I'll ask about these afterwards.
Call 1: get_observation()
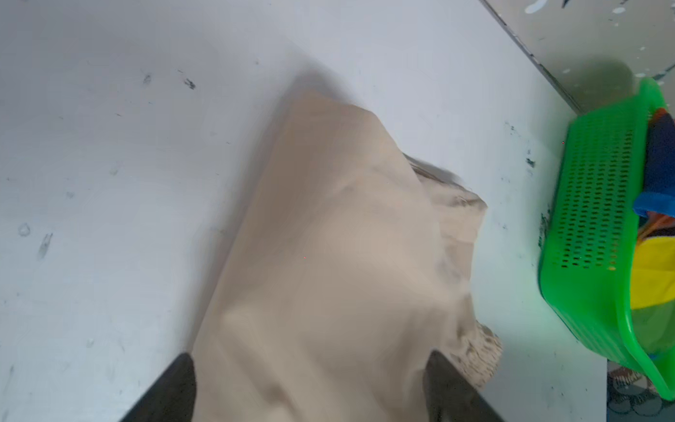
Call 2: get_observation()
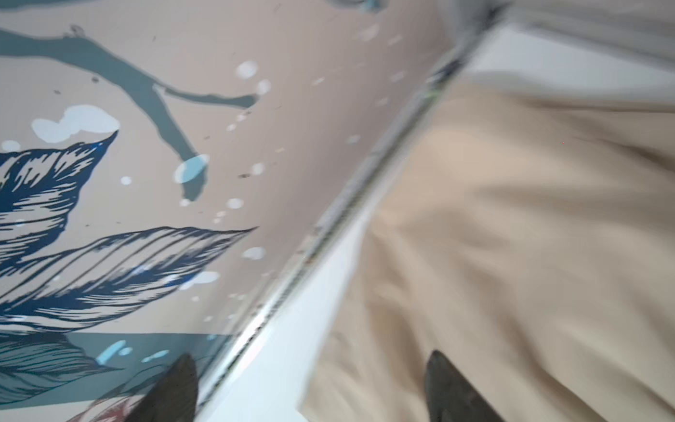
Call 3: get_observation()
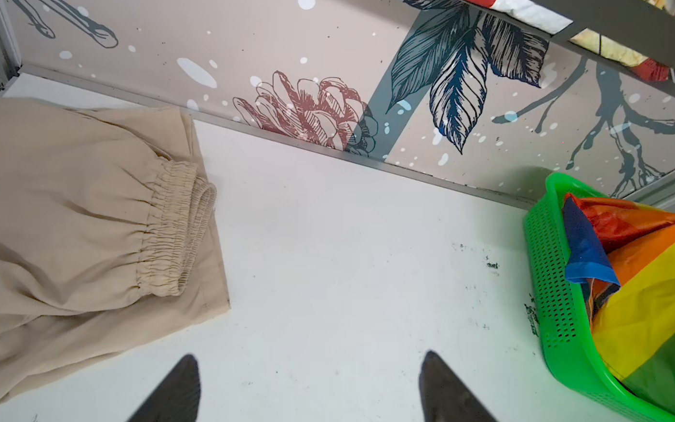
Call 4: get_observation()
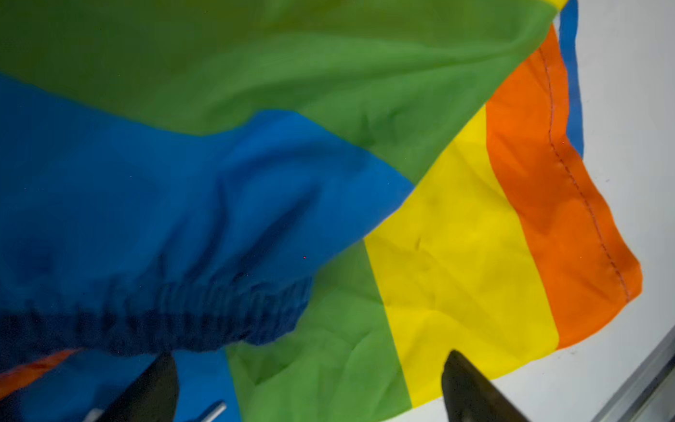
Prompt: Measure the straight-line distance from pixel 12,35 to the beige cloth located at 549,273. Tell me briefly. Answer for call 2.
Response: Just about 320 mm.

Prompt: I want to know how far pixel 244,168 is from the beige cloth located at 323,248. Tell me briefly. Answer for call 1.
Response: Around 75 mm, point to point.

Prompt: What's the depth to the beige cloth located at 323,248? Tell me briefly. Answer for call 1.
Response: Approximately 185 mm.

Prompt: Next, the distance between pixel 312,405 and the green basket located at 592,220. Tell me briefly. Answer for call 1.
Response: Approximately 436 mm.

